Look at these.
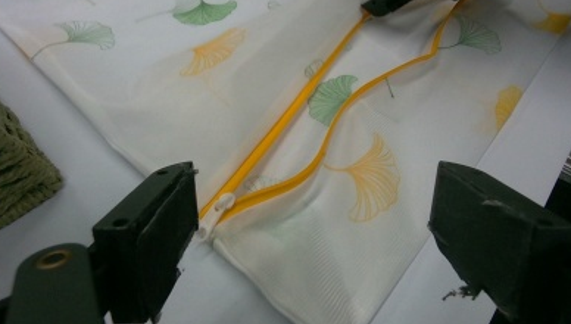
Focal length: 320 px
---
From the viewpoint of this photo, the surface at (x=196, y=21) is 27cm away.
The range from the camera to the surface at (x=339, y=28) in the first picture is 27cm.
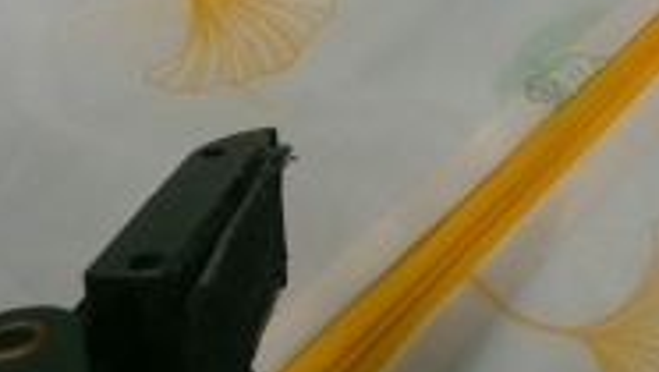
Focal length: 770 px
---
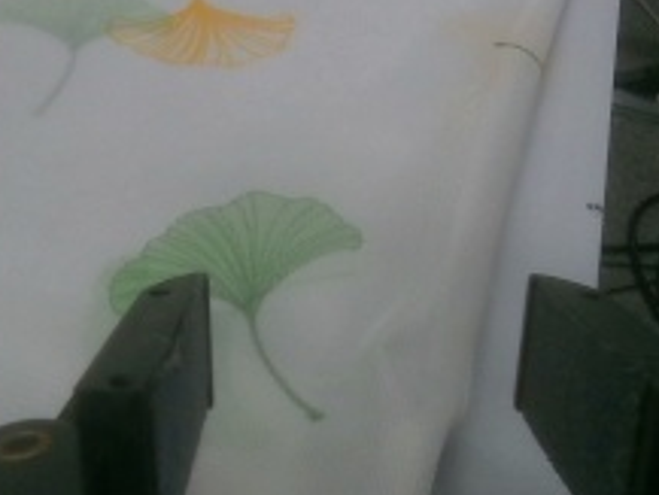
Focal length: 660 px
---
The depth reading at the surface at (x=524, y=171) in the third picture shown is 18cm.
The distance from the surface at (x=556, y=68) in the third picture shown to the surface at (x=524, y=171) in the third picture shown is 4cm.
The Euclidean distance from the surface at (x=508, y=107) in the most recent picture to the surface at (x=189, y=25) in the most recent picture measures 10cm.
